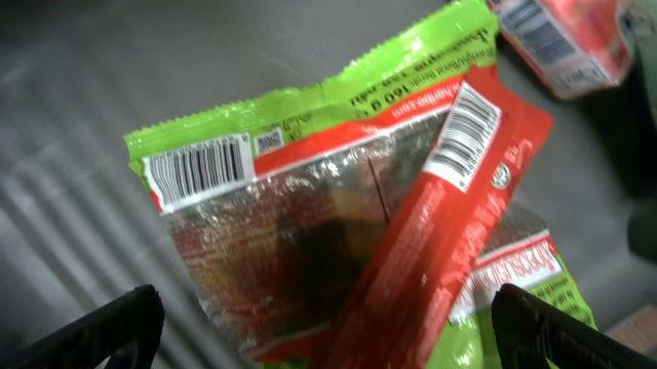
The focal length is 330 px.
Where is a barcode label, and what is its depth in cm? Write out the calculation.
Position in the image: (473, 118)
Edges: (443, 127), (488, 148)
Apparent size = √((488 − 443)² + (148 − 127)²) = 50 px
Actual size ≈ 1.5 cm
Distance = focal length × actual size / apparent size = 330 × 1.5 / 50 = 9.9 cm
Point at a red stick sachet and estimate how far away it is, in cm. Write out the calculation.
Position in the image: (388, 324)
Edges: (396, 215), (475, 257)
Apparent size = √((475 − 396)² + (257 − 215)²) = 89 px
Actual size ≈ 2.6 cm
Distance = focal length × actual size / apparent size = 330 × 2.6 / 89 = 9.6 cm
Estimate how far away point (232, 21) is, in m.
0.126
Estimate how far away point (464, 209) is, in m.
0.098
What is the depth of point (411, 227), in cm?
9.7
